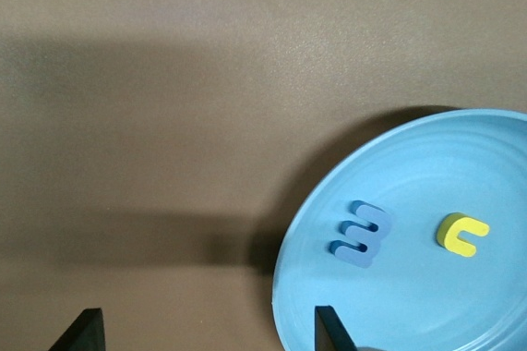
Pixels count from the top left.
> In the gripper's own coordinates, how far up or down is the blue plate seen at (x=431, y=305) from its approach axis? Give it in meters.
down 0.028
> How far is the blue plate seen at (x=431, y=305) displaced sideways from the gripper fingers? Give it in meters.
right 0.140
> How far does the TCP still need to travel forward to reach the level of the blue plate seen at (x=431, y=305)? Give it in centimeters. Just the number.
6.3
